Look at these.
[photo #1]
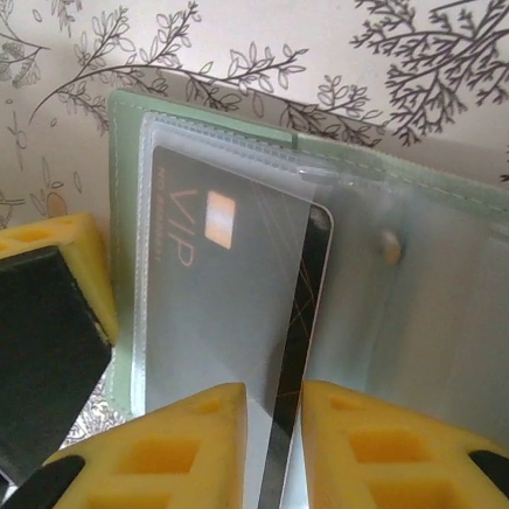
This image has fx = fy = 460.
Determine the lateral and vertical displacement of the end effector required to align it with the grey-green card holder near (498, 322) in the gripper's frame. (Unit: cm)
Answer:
4 cm right, 2 cm up
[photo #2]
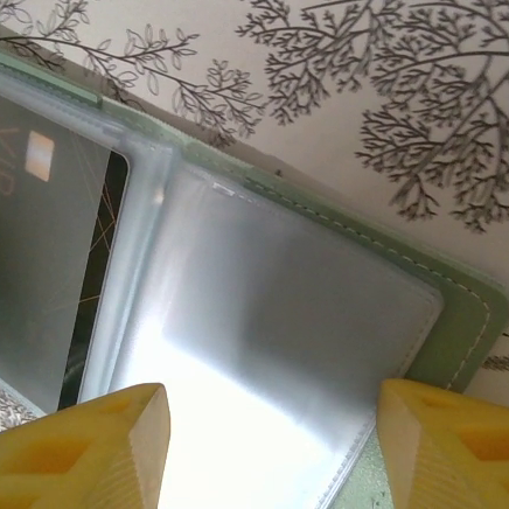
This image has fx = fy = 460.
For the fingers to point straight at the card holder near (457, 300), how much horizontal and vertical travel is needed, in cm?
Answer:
4 cm right, 2 cm up
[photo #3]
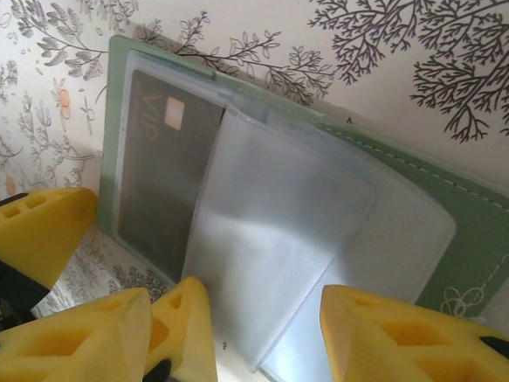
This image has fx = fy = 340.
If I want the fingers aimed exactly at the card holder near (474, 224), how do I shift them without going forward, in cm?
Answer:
6 cm right, 2 cm up
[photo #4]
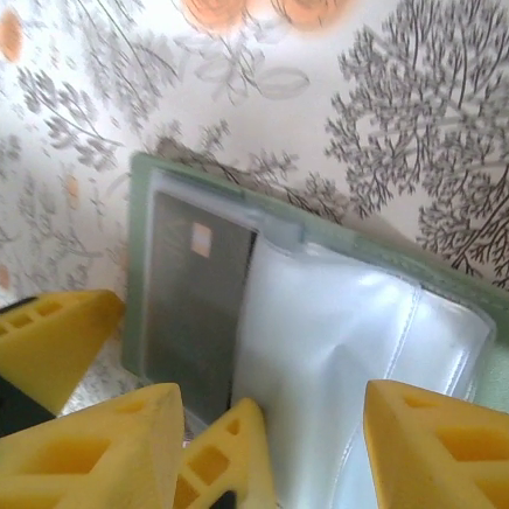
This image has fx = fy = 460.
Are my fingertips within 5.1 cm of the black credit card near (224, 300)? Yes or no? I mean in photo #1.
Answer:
Yes
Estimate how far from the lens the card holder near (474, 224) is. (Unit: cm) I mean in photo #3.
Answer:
About 8 cm
